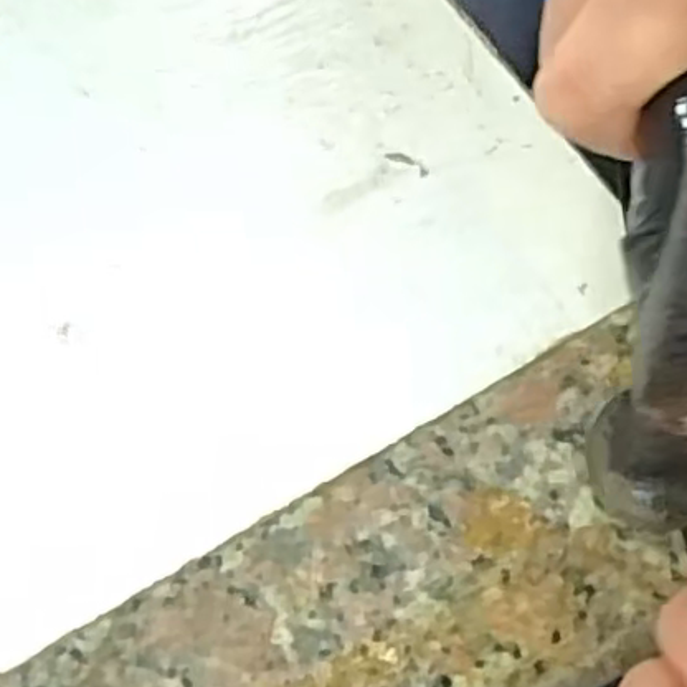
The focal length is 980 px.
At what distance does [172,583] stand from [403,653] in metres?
0.049

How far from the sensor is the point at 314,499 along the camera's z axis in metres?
0.208

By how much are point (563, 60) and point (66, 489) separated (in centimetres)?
13.5

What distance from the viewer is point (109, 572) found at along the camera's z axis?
8.09 inches

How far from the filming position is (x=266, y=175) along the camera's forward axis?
24.1cm

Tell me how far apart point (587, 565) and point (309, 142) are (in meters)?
0.120

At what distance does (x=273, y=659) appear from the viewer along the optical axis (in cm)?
19.6

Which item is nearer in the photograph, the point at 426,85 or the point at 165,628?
the point at 165,628

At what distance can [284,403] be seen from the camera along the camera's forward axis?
0.218 meters

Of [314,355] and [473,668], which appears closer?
[473,668]

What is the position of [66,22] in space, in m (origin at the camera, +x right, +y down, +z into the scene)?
(-0.075, -0.087, 0.265)

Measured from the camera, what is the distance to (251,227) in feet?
0.770

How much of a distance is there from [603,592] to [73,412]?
119 mm

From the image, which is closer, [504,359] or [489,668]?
[489,668]

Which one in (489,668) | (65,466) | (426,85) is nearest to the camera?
(489,668)

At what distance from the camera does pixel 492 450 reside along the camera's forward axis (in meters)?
0.210

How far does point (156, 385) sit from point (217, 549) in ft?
0.131

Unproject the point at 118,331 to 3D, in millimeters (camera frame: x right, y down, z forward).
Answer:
(-52, -3, 228)

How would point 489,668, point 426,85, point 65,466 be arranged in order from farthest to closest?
point 426,85 > point 65,466 > point 489,668

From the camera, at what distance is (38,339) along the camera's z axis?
0.227 meters

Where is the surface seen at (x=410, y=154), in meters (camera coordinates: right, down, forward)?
(0.017, -0.047, 0.241)

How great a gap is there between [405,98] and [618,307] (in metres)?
0.077

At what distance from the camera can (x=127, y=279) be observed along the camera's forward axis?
0.763 ft
